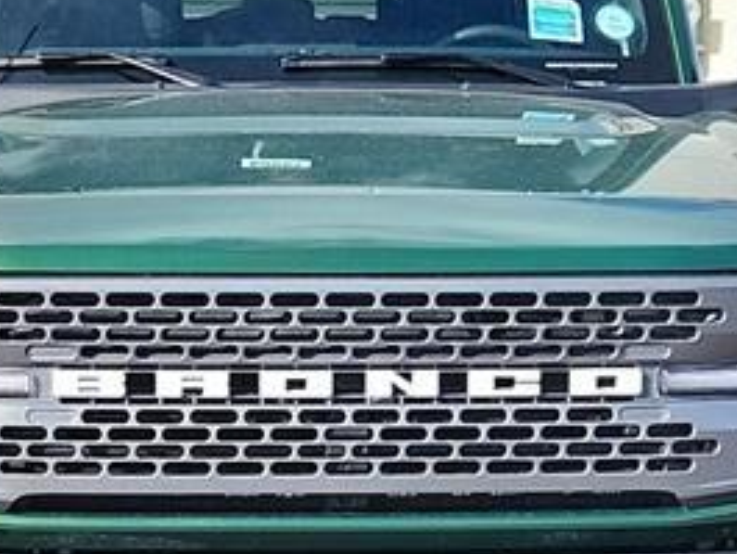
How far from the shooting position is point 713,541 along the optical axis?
3088 mm

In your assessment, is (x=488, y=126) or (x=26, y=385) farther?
(x=488, y=126)

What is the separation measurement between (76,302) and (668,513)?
92 centimetres

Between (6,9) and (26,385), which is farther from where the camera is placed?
(6,9)

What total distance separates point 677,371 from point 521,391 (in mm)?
234

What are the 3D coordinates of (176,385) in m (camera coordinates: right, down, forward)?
(-0.27, 0.15, 2.93)

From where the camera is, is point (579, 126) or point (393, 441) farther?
point (579, 126)

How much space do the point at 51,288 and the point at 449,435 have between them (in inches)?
23.8

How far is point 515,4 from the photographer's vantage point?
4584 mm

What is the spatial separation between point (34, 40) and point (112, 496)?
66.6 inches

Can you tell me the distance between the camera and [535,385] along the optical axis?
2987 mm

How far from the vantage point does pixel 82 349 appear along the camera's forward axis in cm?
292

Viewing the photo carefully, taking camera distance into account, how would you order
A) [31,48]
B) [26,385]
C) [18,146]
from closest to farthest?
1. [26,385]
2. [18,146]
3. [31,48]

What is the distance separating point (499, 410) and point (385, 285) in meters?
0.25

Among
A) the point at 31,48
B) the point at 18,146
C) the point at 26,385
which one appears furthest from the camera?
the point at 31,48

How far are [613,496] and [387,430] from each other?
1.16 ft

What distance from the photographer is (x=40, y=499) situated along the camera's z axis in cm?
297

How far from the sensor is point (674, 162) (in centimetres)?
349

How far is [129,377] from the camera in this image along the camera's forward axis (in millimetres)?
2929

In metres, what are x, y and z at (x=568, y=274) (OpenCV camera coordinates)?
(0.29, 0.00, 2.98)

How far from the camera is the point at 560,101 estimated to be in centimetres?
412

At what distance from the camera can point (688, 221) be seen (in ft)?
10.2

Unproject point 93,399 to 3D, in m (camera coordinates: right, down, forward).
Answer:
(-0.39, 0.17, 2.93)
